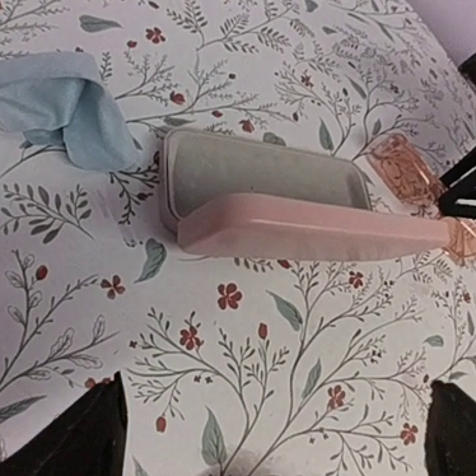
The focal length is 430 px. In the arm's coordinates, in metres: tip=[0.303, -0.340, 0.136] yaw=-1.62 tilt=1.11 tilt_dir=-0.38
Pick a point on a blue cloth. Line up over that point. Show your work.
Blue cloth: at (50, 97)
Going straight down, the gripper lands at: (131, 413)
Offset right in the picture ~ -0.080 m
Offset up in the picture ~ 0.156 m
Picture right, in the arm's axes = (cos(yaw), sin(yaw)) = (cos(-1.62), sin(-1.62)) = (-0.049, -0.999)
Picture up, in the arm's axes = (-sin(yaw), cos(yaw)) = (0.999, -0.049)
Move = offset right * picture right + offset up * picture up = -0.080 * (-0.049, -0.999) + 0.156 * (0.999, -0.049) = (0.160, 0.072) m
Goal = tip + move = (0.303, -0.340) + (0.160, 0.072) = (0.463, -0.268) m
Length of the move = sqrt(0.160**2 + 0.072**2) = 0.175 m
Lined up already (within 0.02 m)? 0.175 >= 0.02, so no
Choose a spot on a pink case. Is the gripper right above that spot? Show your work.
Pink case: at (236, 224)
Going straight down, the gripper lands at: (131, 413)
Offset right in the picture ~ 0.019 m
Offset up in the picture ~ 0.082 m
Picture right, in the arm's axes = (cos(yaw), sin(yaw)) = (cos(-1.62), sin(-1.62)) = (-0.049, -0.999)
Picture up, in the arm's axes = (-sin(yaw), cos(yaw)) = (0.999, -0.049)
Move = offset right * picture right + offset up * picture up = 0.019 * (-0.049, -0.999) + 0.082 * (0.999, -0.049) = (0.081, -0.023) m
Goal = tip + move = (0.303, -0.340) + (0.081, -0.023) = (0.384, -0.363) m
Length of the move = sqrt(0.081**2 + (-0.023)**2) = 0.084 m
Lined up (within 0.02 m)? 0.084 >= 0.02, so no
